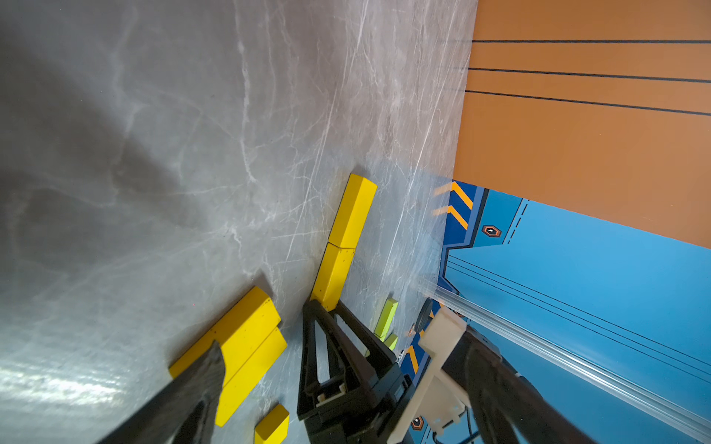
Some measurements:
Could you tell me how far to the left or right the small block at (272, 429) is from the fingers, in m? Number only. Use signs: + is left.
0.067

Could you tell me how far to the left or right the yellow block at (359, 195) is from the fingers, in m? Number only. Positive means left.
-0.010

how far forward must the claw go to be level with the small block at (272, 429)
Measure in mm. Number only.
56

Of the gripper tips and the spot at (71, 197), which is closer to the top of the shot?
the spot at (71, 197)

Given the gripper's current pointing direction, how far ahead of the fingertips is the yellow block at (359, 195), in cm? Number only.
13.6

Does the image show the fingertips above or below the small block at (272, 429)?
above

